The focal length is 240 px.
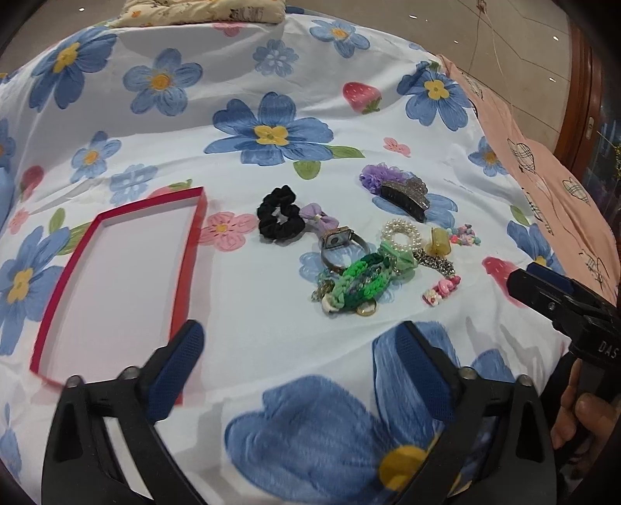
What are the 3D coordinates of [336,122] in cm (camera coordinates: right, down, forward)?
(9.4, -33.5, 53.5)

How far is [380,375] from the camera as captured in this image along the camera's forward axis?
0.150 meters

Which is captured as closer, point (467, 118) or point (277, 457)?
point (277, 457)

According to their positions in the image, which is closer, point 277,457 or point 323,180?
point 277,457

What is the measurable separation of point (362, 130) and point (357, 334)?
528mm

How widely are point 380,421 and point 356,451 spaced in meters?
0.028

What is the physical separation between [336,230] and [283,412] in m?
0.199

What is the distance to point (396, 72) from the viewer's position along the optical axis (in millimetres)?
503

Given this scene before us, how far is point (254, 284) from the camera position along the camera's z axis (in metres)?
0.238

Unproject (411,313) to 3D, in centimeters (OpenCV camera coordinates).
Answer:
(11.2, 5.8, 21.7)

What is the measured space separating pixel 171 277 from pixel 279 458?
0.680ft

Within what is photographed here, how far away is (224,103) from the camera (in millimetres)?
443

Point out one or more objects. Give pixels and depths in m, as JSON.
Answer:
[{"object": "tray", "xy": [117, 279], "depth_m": 0.234}]

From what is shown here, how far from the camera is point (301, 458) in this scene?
0.116 metres

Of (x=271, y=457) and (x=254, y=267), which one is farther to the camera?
(x=254, y=267)

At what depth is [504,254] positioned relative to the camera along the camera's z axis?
29.2 centimetres

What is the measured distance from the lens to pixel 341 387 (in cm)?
14.2

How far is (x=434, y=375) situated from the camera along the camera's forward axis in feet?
0.230
